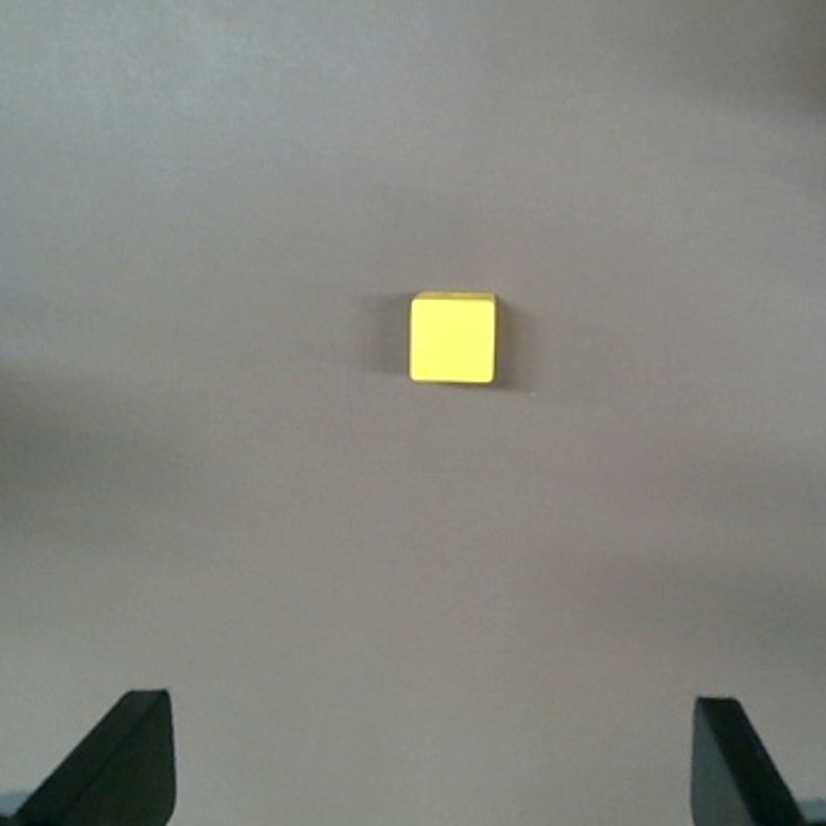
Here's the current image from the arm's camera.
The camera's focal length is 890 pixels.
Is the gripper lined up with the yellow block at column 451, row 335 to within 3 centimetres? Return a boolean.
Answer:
False
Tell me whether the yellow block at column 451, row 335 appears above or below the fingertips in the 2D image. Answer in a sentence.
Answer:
In the 2D image, the yellow block at column 451, row 335 is above the fingertips.
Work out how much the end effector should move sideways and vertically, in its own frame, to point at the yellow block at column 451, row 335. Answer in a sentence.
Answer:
The in-plane displacement from the gripper axis to the yellow block at column 451, row 335 amounts to 1.4 centimetres to the left and 5.4 centimetres up.
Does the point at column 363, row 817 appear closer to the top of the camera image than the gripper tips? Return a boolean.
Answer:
False.
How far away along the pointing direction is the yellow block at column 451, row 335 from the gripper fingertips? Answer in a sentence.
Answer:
Measured along the approach axis, the fingertips are short of the yellow block at column 451, row 335 by 37.3 centimetres.
